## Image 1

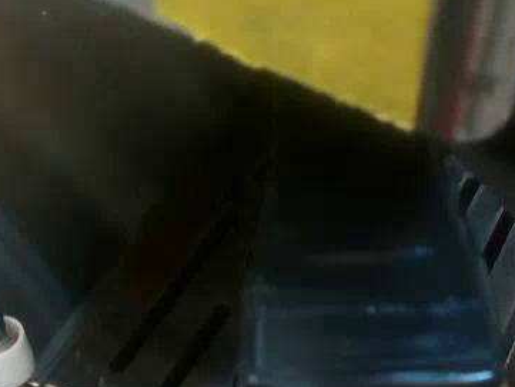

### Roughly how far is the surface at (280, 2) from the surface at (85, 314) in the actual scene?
Approximately 0.199 meters

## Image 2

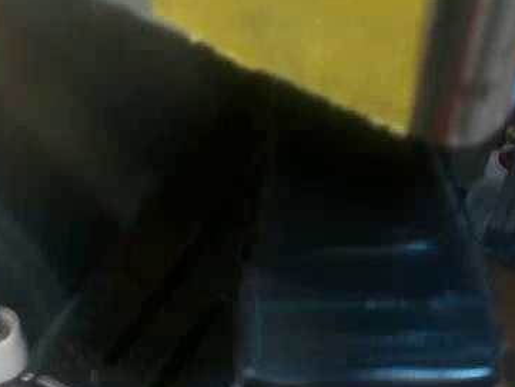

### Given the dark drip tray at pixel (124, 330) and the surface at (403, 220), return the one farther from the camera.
The dark drip tray at pixel (124, 330)

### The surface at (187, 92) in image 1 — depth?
Approximately 0.271 meters

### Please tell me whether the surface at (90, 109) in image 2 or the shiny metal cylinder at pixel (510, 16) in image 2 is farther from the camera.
The surface at (90, 109) in image 2

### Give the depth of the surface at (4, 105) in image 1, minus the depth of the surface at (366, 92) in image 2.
0.124 meters

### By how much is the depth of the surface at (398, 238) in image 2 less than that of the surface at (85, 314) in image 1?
0.164 meters

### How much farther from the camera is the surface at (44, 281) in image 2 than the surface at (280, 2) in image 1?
0.169 meters

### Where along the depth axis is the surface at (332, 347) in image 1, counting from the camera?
Approximately 0.082 meters

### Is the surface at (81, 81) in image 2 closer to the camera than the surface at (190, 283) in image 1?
Yep

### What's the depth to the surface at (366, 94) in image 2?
Approximately 0.072 meters

